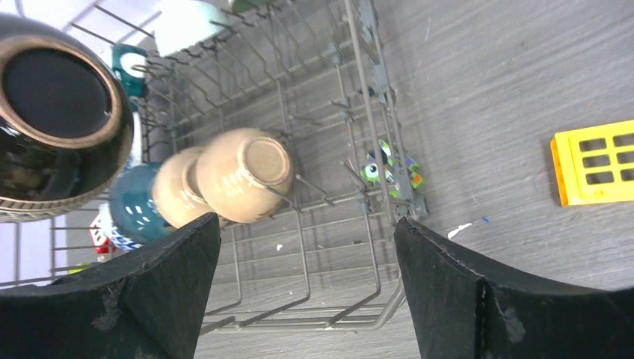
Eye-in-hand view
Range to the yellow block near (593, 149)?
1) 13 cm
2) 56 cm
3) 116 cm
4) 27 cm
4
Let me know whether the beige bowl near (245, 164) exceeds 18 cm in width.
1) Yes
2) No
2
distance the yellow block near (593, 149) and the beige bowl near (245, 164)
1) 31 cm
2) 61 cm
1
